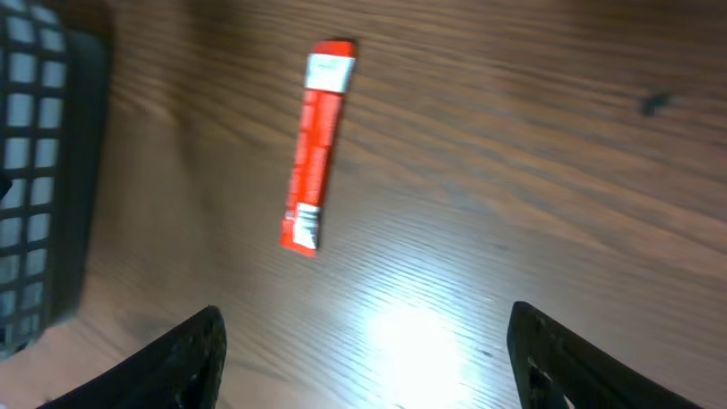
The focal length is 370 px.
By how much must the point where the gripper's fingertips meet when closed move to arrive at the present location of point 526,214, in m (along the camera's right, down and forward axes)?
(0.102, -0.028, 0.131)

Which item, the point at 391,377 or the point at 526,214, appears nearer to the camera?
the point at 526,214

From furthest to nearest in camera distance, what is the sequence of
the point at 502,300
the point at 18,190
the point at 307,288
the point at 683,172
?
the point at 18,190 > the point at 307,288 > the point at 502,300 > the point at 683,172

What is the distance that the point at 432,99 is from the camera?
0.796 ft

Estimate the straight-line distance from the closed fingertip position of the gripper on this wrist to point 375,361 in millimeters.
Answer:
199

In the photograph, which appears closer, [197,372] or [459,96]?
[197,372]

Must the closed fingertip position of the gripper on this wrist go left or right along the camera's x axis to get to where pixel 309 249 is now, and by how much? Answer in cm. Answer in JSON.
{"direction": "left", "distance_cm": 3.9}

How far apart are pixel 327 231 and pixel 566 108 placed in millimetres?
177

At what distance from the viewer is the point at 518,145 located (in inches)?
8.83

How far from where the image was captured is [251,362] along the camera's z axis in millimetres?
323

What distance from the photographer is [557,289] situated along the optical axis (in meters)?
0.222

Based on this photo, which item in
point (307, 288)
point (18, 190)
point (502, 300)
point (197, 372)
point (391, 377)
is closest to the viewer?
point (197, 372)

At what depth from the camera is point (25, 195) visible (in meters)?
0.328

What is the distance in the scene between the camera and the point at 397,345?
0.267m

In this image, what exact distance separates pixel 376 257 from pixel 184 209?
19.1cm

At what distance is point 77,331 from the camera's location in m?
0.423

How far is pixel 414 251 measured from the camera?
0.840 feet

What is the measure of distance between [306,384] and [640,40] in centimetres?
32.5

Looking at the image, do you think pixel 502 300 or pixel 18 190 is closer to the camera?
pixel 502 300

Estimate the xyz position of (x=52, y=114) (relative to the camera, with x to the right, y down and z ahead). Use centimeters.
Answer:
(-27.3, -7.9, 32.4)

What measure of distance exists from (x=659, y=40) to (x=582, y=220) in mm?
103

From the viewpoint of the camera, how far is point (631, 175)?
0.203m

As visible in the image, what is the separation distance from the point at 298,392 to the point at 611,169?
280 mm

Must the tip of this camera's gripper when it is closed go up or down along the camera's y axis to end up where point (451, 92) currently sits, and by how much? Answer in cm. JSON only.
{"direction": "up", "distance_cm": 10.6}

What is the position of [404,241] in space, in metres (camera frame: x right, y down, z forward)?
(0.031, 0.027, 0.258)

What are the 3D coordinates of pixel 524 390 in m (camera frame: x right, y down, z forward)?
(0.039, 0.045, 0.088)

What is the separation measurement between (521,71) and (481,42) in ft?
0.102
